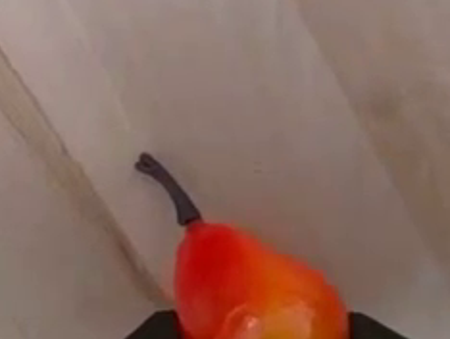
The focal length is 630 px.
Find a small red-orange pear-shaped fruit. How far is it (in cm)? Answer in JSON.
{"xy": [262, 309], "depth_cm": 9.1}
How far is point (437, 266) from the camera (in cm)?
11.5
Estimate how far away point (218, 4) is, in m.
0.104
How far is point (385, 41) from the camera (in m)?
0.106
